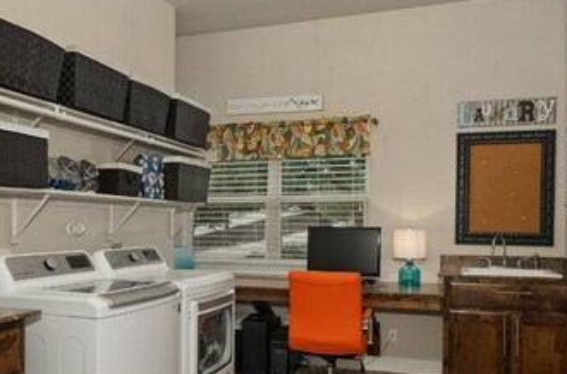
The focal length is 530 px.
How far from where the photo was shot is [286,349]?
4.00 m

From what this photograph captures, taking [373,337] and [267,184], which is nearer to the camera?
[373,337]

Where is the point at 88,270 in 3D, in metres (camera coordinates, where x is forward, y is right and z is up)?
(2.83, -1.05, -0.45)

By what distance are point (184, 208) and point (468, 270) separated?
2.25m

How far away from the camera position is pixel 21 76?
2372 millimetres

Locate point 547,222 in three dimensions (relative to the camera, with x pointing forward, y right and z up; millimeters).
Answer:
(4032, 2004, -278)

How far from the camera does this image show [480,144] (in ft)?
13.8

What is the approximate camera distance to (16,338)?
196 cm

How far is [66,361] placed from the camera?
2110 mm

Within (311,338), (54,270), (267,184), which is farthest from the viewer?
(267,184)

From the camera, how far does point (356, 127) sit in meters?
4.44

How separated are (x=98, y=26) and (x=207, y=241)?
2.18 m

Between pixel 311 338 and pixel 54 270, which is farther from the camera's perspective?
pixel 311 338

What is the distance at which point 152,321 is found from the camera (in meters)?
2.37

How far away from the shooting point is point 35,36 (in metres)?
2.45

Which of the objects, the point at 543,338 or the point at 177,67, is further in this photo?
the point at 177,67

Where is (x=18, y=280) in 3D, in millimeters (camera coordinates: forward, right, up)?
(2387, -1203, -429)

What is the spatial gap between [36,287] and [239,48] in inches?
123

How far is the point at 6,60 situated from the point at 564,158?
145 inches

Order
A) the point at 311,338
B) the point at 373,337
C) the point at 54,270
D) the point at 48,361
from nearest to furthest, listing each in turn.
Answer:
the point at 48,361 < the point at 54,270 < the point at 311,338 < the point at 373,337

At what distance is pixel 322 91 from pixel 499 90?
1.42 m

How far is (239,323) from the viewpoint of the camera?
177 inches

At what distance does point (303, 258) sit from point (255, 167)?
933 mm
